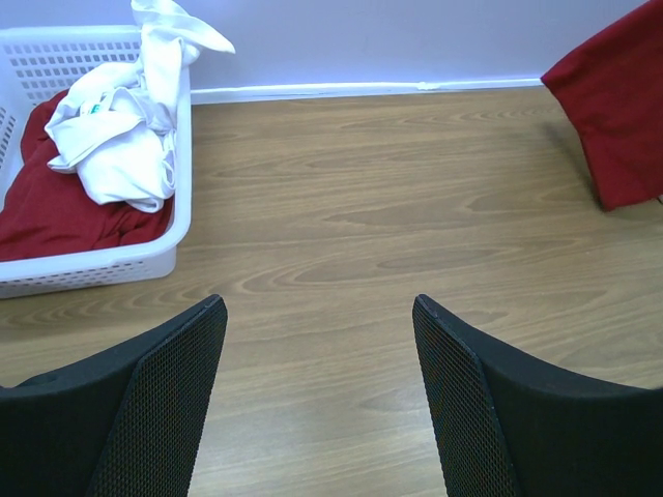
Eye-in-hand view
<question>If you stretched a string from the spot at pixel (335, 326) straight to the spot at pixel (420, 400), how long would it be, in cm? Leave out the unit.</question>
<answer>11.0</answer>
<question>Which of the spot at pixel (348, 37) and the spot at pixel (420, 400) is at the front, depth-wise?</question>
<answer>spot at pixel (420, 400)</answer>
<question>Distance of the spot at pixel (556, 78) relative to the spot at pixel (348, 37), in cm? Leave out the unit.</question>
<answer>29.0</answer>
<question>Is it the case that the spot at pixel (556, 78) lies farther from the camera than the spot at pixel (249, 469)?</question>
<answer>yes</answer>
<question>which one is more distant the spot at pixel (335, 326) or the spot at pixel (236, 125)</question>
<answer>spot at pixel (236, 125)</answer>
